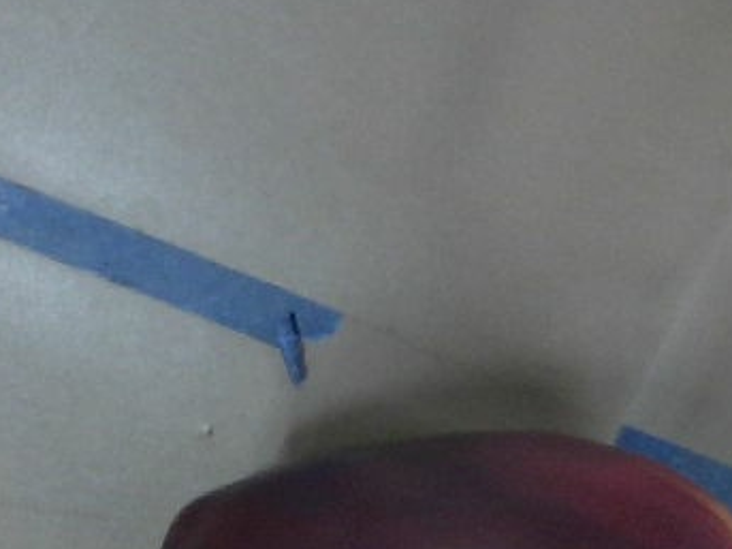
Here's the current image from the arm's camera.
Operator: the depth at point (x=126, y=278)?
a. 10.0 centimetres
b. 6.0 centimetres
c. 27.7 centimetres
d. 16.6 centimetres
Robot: d
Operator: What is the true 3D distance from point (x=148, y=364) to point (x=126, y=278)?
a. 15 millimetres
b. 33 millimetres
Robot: a
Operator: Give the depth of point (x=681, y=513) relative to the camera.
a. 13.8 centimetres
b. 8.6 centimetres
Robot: a
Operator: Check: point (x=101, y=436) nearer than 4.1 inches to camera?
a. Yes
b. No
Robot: b
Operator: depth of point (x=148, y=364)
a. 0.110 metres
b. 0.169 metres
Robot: b
